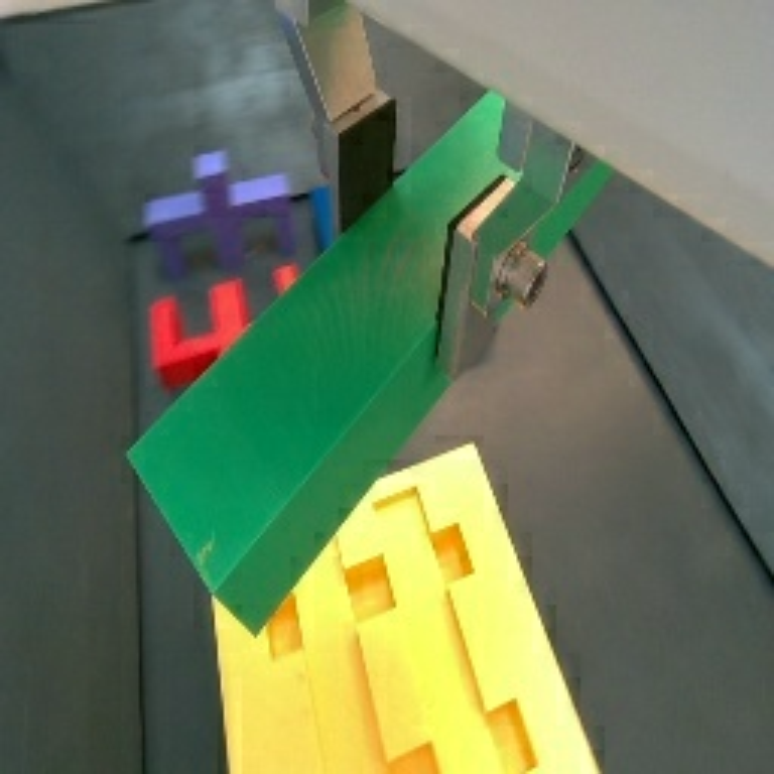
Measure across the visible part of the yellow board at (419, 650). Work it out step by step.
Actual span ≈ 22.7 cm
Endpoints: (225, 724), (534, 607)
Span in the image = √((534 − 225)² + (724 − 607)²) = 330 px
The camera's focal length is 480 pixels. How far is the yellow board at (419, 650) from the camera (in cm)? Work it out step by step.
Depth = focal length × actual span / span in the image = 480 × 22.7 / 330 = 33.0 cm
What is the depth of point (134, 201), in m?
0.586
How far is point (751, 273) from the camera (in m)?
0.487
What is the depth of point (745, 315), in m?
0.472
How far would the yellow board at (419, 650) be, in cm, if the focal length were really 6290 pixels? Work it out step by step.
Depth = focal length × actual span / span in the image = 6290 × 22.7 / 330 = 432.7 cm
